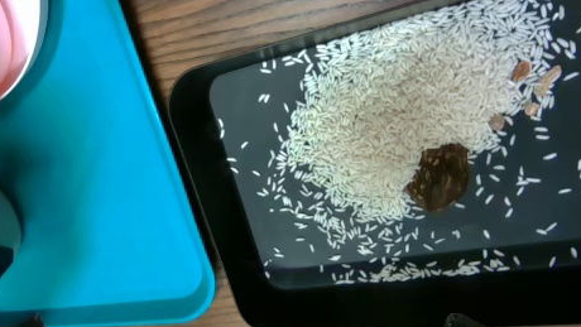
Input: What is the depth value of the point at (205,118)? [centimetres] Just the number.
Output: 26.7
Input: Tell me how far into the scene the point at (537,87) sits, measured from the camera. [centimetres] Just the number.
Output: 23.5
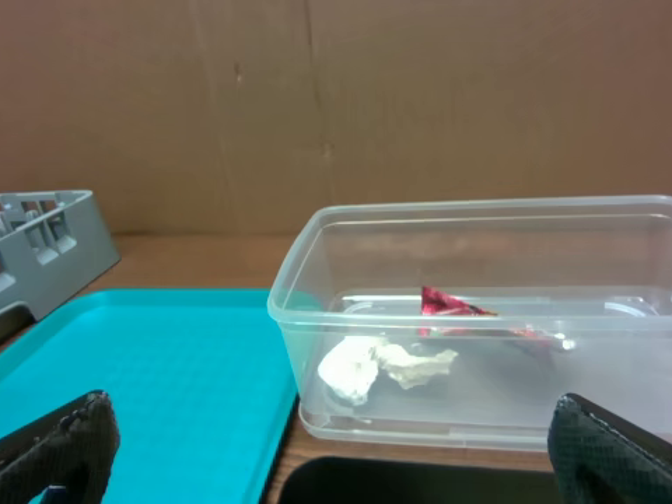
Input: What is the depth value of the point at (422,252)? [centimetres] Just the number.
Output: 43.9
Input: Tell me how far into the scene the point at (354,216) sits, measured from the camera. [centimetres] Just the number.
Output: 42.9
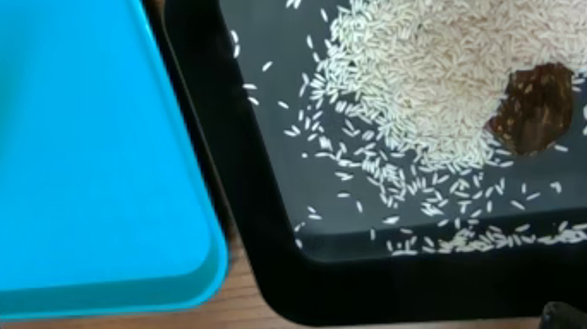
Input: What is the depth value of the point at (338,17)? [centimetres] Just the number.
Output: 25.0
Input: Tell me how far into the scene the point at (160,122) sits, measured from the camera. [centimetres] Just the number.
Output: 29.9
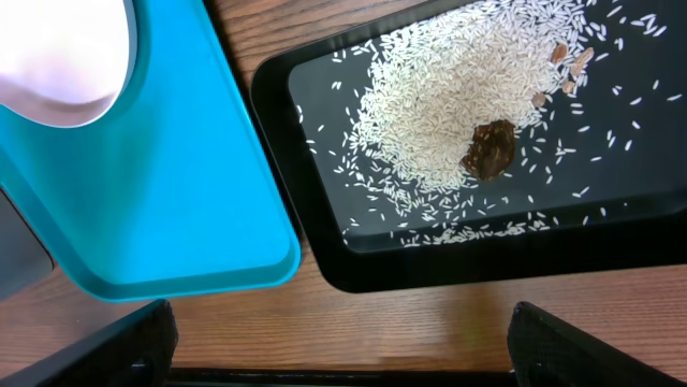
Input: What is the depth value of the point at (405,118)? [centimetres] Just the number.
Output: 24.5
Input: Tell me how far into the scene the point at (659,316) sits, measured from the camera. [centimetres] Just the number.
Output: 27.1
